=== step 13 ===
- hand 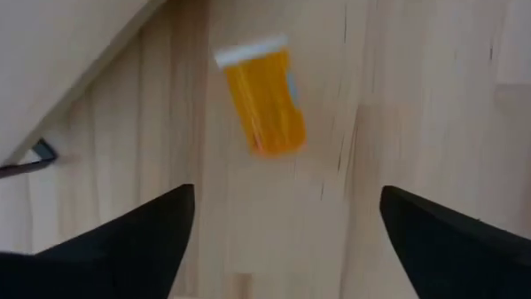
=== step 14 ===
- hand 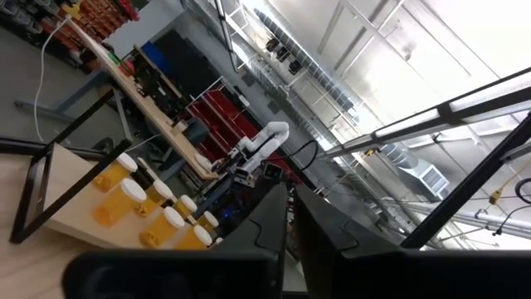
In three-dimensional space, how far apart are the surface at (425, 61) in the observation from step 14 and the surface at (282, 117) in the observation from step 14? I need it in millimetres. 2327 mm
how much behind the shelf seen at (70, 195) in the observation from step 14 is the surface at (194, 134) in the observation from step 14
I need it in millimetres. 2595 mm
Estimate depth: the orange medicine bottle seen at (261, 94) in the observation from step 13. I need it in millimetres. 195 mm
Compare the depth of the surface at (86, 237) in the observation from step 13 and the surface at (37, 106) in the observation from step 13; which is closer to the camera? The surface at (86, 237) in the observation from step 13
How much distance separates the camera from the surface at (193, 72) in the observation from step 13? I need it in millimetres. 209 mm
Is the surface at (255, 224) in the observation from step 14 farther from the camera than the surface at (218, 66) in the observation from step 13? No
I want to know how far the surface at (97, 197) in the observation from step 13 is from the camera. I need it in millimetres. 225 mm
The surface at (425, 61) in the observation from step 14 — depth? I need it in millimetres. 2578 mm
